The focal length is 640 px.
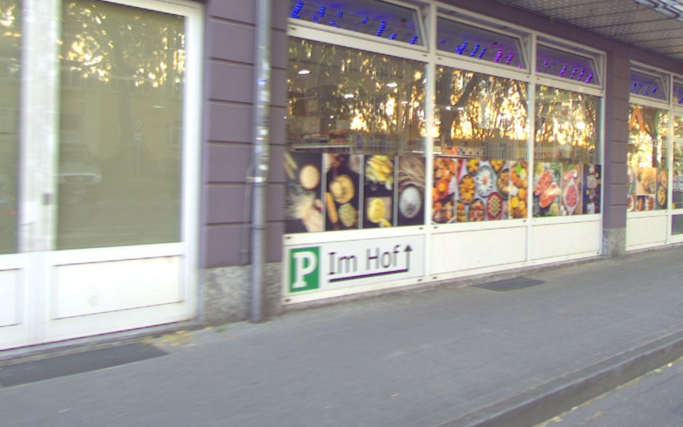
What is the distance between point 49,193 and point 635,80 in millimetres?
10537

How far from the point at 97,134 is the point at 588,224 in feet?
23.2

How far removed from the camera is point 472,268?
749 cm

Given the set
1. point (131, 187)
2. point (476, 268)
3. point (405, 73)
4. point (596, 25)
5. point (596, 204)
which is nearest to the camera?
point (131, 187)

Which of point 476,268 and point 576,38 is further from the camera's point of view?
point 576,38

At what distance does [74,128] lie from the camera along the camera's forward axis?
14.8ft

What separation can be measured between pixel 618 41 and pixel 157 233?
7.44 m

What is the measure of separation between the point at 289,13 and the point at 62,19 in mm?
1800

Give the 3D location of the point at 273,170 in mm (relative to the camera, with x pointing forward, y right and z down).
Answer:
(5438, -569, -349)

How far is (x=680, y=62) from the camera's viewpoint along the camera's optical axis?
1070cm

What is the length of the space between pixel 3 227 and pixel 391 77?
9367 millimetres

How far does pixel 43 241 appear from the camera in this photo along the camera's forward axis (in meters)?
4.41

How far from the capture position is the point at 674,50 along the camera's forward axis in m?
10.4

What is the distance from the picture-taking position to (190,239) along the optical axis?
5113 mm

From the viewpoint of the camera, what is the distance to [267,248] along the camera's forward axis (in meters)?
5.35

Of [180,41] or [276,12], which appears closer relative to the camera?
[180,41]

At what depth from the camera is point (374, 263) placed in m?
6.46

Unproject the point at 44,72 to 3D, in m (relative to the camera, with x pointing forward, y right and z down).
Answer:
(4.33, -1.98, -0.91)

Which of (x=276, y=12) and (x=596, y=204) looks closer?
(x=276, y=12)

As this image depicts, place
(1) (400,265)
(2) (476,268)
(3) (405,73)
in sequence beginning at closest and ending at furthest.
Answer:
1. (1) (400,265)
2. (2) (476,268)
3. (3) (405,73)

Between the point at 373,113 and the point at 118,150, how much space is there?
691 inches

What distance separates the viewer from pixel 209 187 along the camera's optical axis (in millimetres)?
5058

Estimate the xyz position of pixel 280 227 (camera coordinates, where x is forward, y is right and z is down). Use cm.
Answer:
(548, -51, 11)
